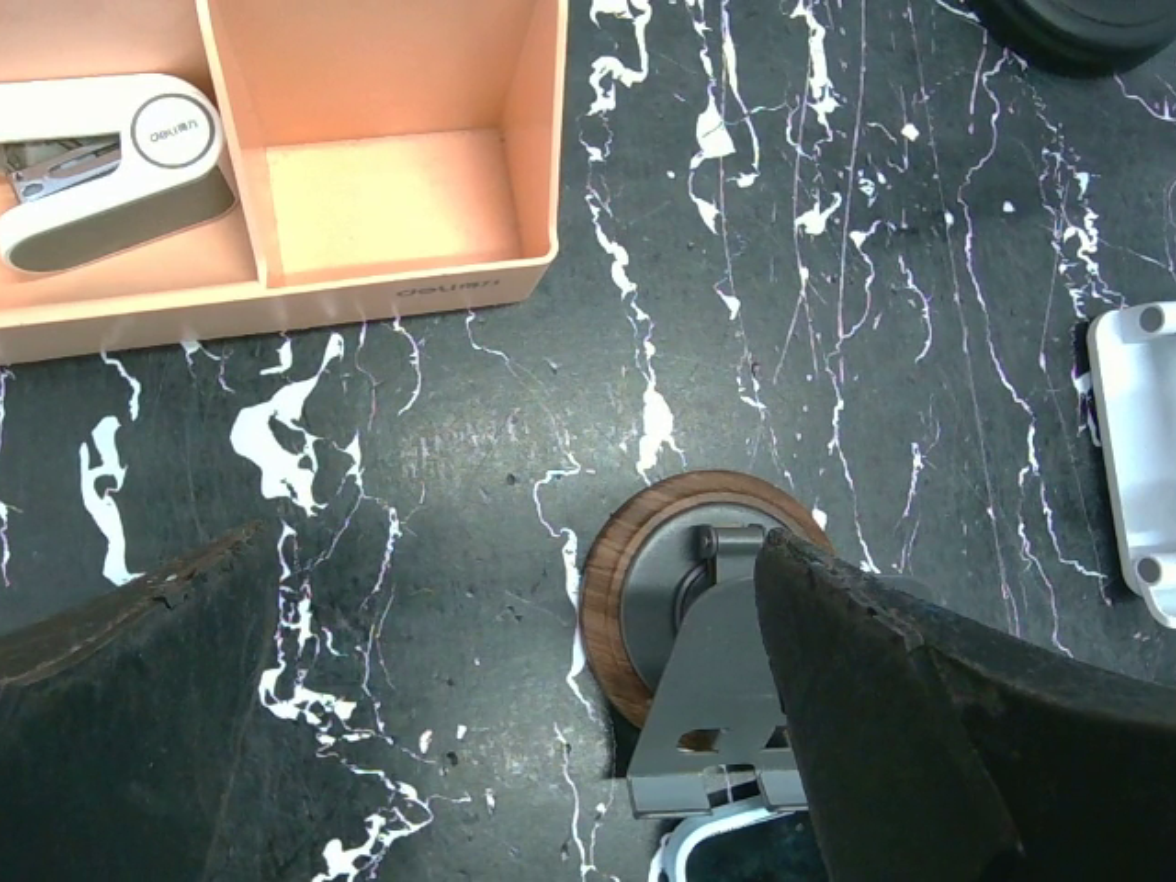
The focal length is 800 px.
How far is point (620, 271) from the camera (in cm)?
27.8
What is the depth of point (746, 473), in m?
0.279
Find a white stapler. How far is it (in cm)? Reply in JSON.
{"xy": [101, 146], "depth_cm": 20.6}
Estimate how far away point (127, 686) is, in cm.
9.2
